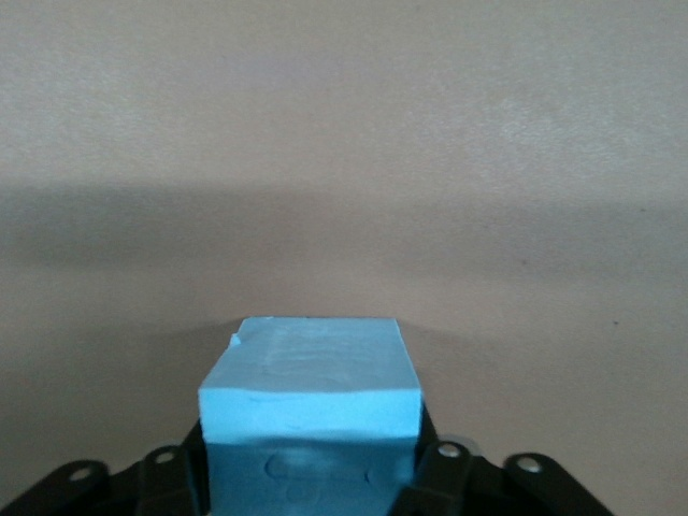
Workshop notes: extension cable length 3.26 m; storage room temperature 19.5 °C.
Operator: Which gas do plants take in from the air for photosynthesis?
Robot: Plants take in carbon dioxide for photosynthesis.
Operator: At what distance from the camera does the blue block near 310,378 appear (centimeters)? Tell me briefly.
Robot: Around 12.0 cm.
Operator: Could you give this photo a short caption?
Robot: Blue block between black gripper fingers
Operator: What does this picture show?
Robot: A light blue block sits between two black gripper fingers at the bottom of the view, in front of a plain beige-grey surface with soft shadows.
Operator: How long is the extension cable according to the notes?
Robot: The extension cable is 3.26 m long.
